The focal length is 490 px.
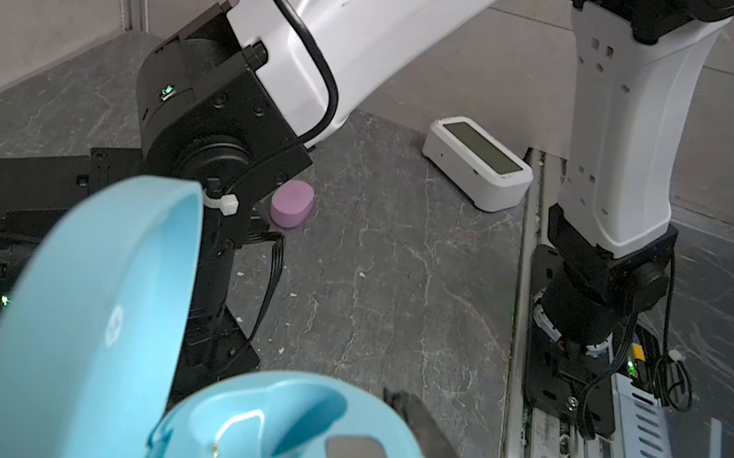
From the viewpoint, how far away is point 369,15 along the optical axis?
196 mm

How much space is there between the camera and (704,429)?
1.662 ft

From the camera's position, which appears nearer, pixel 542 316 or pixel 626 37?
pixel 626 37

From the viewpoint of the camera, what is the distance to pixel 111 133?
59.2 cm

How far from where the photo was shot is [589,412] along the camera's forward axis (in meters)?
0.47

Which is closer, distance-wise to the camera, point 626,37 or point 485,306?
point 626,37

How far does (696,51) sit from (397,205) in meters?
0.37

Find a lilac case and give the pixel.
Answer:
(292,202)

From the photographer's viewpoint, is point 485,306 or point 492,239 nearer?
point 485,306

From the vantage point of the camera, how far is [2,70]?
0.62 m

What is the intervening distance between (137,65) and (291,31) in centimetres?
65.3

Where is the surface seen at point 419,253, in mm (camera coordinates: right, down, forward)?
(53, 20, 574)

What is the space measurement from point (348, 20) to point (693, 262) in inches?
24.81

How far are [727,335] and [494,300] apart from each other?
9.58 inches

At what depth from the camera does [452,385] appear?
1.541ft

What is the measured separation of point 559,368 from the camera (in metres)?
0.49

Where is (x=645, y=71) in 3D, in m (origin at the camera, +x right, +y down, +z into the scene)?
(0.154, -0.086, 0.295)

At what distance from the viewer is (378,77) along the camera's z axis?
0.22 metres
